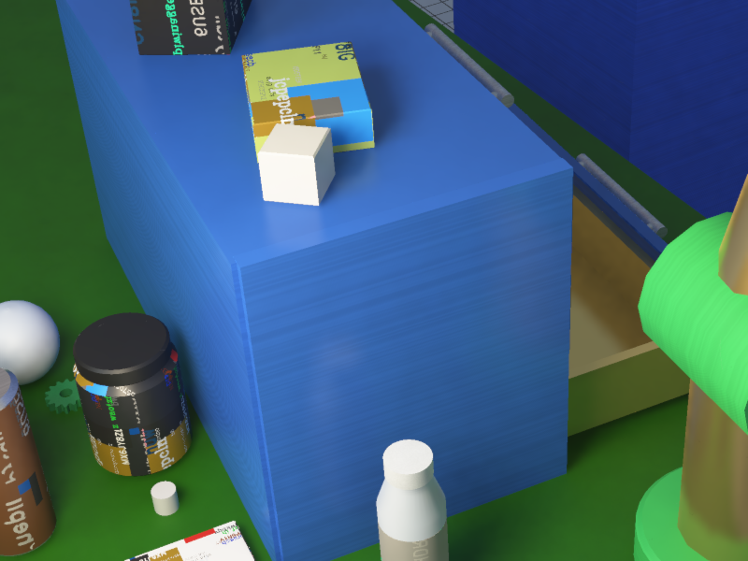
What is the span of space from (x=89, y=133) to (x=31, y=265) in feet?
0.473

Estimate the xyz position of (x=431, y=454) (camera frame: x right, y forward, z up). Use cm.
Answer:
(3.5, 86.0, -10.5)

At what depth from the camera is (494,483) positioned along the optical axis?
3.249ft

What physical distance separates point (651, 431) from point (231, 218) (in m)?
0.379

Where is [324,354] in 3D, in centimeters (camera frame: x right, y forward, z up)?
(-3.0, 86.3, -4.5)

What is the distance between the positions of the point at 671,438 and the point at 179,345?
369mm

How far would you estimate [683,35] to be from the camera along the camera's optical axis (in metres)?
2.193

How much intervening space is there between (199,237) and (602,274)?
0.420 m

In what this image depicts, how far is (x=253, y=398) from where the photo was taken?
868 mm

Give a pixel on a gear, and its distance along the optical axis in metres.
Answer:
(59, 398), 1.106 metres

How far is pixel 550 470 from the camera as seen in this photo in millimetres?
1007

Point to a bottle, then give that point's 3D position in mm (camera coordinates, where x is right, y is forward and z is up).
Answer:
(411, 506), at (23, 861, -136)

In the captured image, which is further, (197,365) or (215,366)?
(197,365)

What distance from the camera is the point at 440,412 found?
93.1 cm

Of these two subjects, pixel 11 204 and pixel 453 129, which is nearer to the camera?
pixel 453 129

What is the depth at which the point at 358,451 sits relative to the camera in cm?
91.9

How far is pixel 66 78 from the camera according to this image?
154.5cm

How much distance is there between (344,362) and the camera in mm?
873

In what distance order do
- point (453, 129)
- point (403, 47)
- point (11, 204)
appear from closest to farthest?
1. point (453, 129)
2. point (403, 47)
3. point (11, 204)
